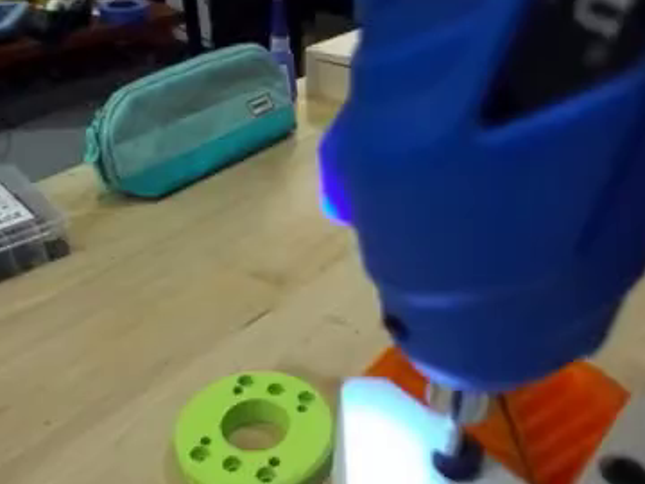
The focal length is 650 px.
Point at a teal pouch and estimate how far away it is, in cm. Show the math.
Pixel: (201, 112)
Opposite edges: (162, 71), (211, 171)
Size in the image = √((211 − 162)² + (171 − 71)²) = 111 px
True size ≈ 10.0 cm
Depth = focal length × true size ÷ size in the image = 650 × 10.0 ÷ 111 = 58.6 cm
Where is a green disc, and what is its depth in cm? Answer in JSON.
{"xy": [246, 479], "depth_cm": 33.3}
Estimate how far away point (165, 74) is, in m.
0.61
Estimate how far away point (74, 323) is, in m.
0.47
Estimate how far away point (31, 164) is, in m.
1.42
